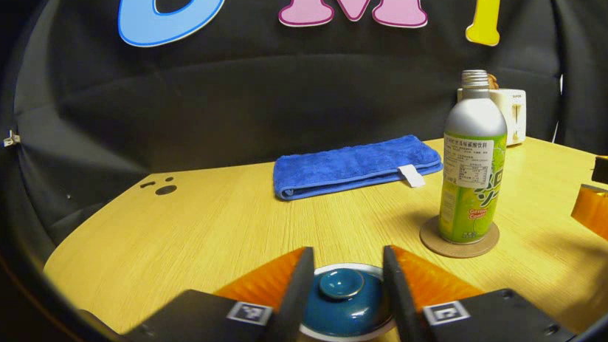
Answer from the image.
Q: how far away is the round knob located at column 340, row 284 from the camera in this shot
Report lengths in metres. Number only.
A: 0.118
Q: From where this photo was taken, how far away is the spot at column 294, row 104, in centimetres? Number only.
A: 53.5
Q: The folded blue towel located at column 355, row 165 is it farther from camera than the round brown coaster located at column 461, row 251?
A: Yep
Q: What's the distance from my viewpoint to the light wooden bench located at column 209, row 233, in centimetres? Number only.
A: 32.4
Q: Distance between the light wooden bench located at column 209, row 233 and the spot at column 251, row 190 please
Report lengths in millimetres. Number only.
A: 170
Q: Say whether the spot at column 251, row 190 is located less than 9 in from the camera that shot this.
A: Nope
